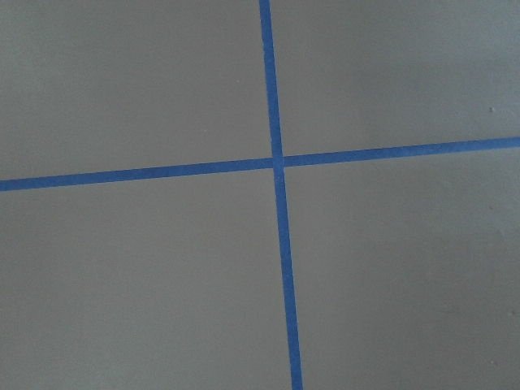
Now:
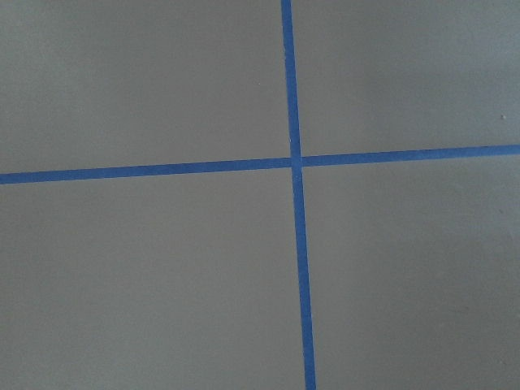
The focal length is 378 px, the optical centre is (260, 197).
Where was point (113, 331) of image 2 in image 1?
[94, 341]
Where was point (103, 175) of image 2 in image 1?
[78, 182]
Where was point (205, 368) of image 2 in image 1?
[190, 376]
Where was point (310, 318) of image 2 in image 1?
[296, 323]
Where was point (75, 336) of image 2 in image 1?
[55, 347]
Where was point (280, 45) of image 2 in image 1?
[258, 40]
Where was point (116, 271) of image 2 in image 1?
[95, 280]
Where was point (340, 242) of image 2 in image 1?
[325, 244]
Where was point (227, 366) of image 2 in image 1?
[212, 373]
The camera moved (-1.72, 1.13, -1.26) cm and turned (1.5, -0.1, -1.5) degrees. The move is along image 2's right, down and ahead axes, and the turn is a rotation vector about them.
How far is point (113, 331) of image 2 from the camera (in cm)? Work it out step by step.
Same point in image 1: (94, 341)
Lens distortion: small
Without the rotation = (94, 341) rotated by (-1.5, 0.1, 1.5) degrees = (89, 348)
Shift in x = 89 − 113 = -24 px
Pixels from centre = 89 − 260 = -171 px
Depth = (focal length × move right − pixels from centre × move ahead) / shift = (378 × (-1.72) − (-171) × (-1.26)) / (-24) = (-650.16 − 215.46) / (-24) = -865.62 / (-24) = 36.1 cm
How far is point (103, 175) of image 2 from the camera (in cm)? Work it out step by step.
Same point in image 1: (78, 182)
Lens distortion: small
Without the rotation = (78, 182) rotated by (-1.5, 0.1, 1.5) degrees = (79, 187)
Shift in x = 79 − 103 = -24 px
Pixels from centre = 79 − 260 = -181 px
Depth = (focal length × move right − pixels from centre × move ahead) / shift = (378 × (-1.72) − (-181) × (-1.26)) / (-24) = (-650.16 − 228.06) / (-24) = -878.22 / (-24) = 36.6 cm
